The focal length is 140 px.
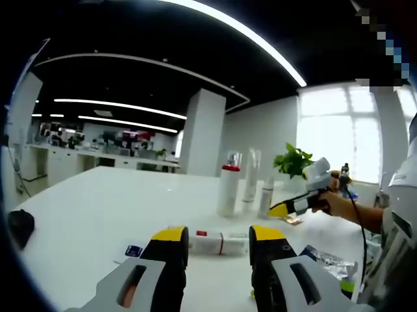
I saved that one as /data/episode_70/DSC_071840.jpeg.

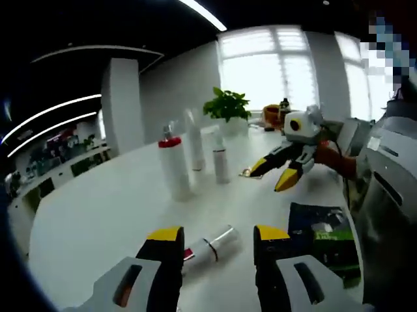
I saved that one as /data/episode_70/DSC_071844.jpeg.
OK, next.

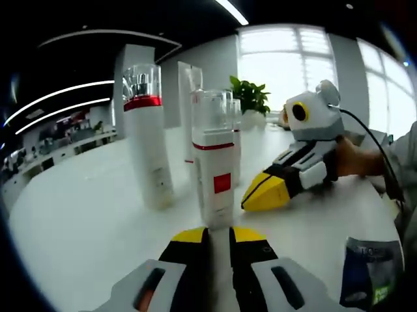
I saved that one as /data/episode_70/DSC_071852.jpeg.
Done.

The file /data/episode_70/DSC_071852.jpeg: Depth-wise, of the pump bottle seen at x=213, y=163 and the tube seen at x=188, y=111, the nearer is the pump bottle.
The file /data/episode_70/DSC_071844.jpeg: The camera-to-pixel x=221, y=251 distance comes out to 14.3 centimeters.
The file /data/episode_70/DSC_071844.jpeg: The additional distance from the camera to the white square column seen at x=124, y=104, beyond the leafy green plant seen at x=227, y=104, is 116.3 centimeters.
